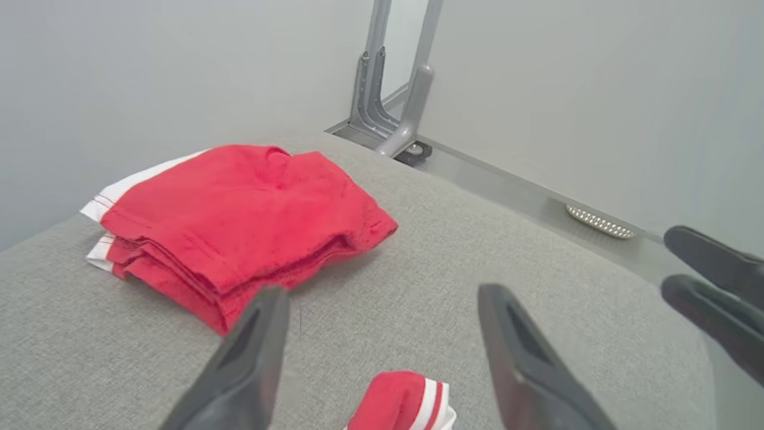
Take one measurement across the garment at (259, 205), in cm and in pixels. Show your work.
Actual size ~ 15.6 cm
Edge pixels: (136, 277), (332, 164)
Size in pixels = sqrt((332 - 136)**2 + (277 - 164)**2) = 226 px
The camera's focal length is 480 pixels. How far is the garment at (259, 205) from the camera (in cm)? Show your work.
Distance from the camera = focal length * actual size / size in pixels = 480 * 15.6 / 226 = 33.1 cm
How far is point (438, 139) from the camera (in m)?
1.206
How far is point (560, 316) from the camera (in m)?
0.380
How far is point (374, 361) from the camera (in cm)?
30.4
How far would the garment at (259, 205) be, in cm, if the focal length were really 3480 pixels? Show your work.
Distance from the camera = focal length * actual size / size in pixels = 3480 * 15.6 / 226 = 240.2 cm
